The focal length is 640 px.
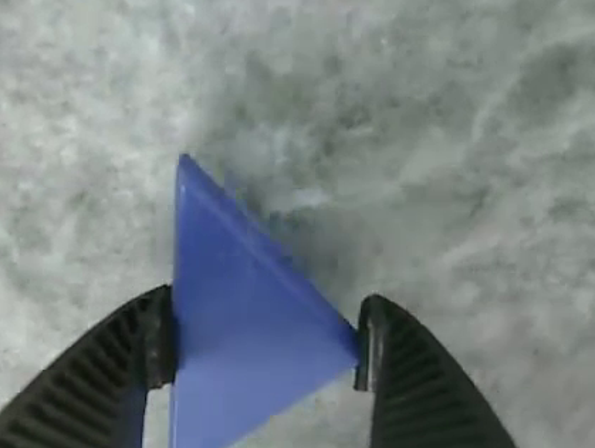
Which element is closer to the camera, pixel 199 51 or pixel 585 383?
pixel 199 51

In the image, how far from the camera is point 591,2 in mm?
105

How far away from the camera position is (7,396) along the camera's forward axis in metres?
0.143

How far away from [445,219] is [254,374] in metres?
0.046

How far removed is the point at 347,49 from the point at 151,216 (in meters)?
0.048

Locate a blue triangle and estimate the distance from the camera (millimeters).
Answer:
[240,282], 112 millimeters

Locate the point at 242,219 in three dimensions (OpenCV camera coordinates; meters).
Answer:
(-0.009, -0.001, 0.109)

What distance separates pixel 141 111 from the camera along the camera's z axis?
112mm

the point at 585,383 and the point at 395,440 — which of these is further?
the point at 585,383

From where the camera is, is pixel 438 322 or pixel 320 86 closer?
pixel 320 86

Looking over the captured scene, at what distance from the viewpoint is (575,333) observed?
5.45 inches

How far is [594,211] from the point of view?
124 mm

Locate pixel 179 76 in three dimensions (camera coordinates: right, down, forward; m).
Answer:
(-0.020, -0.025, 0.109)

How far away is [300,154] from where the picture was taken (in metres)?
0.117

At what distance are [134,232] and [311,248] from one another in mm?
35

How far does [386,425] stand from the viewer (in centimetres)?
9.4

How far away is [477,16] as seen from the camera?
106mm
